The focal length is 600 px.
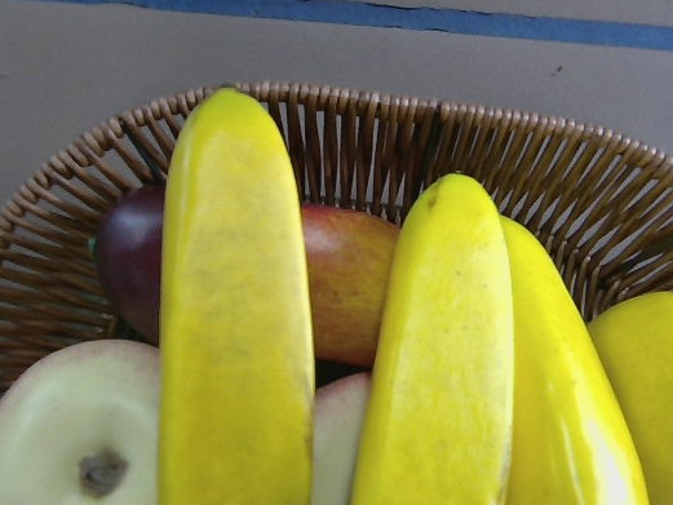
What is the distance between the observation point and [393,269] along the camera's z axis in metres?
0.166

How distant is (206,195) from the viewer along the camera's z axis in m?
0.153

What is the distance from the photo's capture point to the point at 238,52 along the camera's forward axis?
9.95 inches

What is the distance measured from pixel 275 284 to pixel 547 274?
0.094 m

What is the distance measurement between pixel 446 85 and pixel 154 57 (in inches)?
4.81

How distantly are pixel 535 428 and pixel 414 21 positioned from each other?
0.566ft

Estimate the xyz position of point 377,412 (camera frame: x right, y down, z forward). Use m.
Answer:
(0.010, 0.039, 0.144)

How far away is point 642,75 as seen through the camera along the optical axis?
25.1 centimetres

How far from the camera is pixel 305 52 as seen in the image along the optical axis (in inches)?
9.93

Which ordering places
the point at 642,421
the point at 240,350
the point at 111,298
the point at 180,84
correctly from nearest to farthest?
the point at 240,350, the point at 642,421, the point at 111,298, the point at 180,84

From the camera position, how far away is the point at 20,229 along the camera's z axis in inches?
8.38

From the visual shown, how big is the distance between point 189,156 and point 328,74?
111 millimetres

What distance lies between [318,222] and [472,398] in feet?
0.246

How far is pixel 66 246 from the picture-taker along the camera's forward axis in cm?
22.1

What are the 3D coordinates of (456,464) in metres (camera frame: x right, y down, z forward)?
(0.028, 0.049, 0.137)

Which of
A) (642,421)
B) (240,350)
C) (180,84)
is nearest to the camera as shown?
(240,350)

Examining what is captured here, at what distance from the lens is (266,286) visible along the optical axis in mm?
147

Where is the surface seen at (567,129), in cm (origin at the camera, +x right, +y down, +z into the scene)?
(8.0, -4.2, 20.5)

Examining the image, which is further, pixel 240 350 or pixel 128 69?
pixel 128 69

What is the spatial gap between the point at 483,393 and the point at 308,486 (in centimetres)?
4.8

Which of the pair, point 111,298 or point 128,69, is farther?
point 128,69

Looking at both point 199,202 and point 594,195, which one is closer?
point 199,202

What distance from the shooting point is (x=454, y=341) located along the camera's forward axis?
0.148 meters
